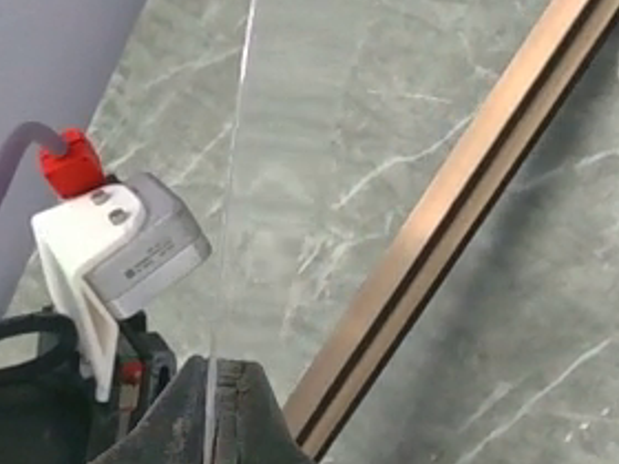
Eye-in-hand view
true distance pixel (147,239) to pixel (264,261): 7.9in.
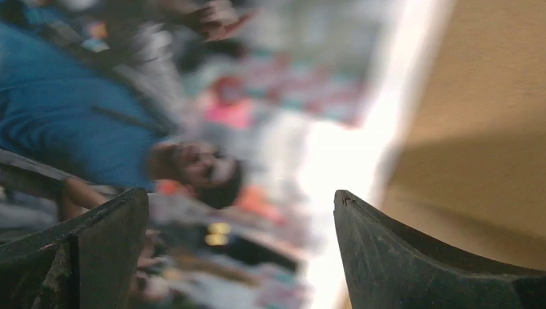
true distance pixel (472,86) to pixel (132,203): 5.1in.
